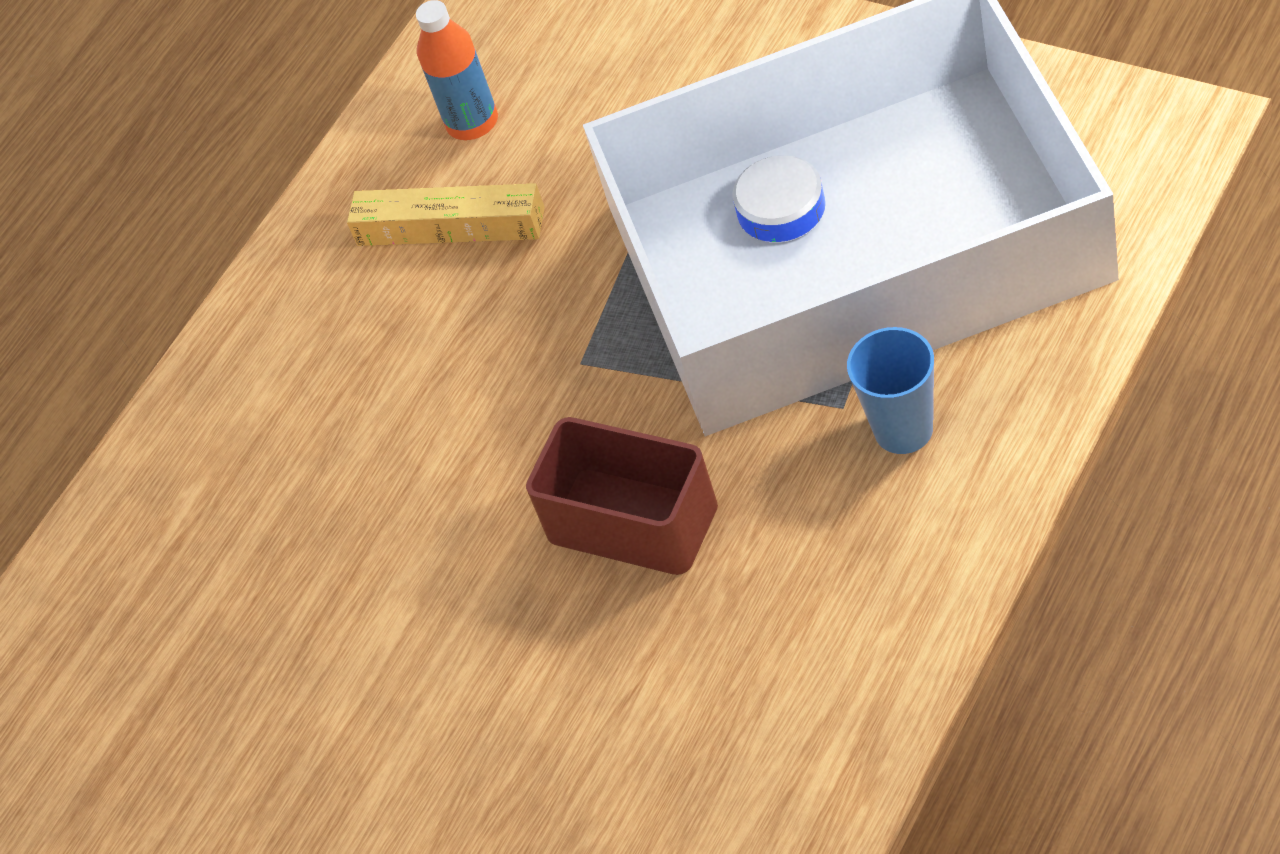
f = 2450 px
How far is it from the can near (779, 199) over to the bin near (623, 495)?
33 centimeters
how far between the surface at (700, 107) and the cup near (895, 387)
35 centimeters
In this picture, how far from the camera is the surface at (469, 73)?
241 centimeters
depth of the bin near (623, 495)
218 centimeters
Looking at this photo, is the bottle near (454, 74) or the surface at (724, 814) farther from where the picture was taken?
the bottle near (454, 74)
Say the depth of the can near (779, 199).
230 centimeters
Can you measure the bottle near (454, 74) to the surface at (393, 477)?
42 centimeters
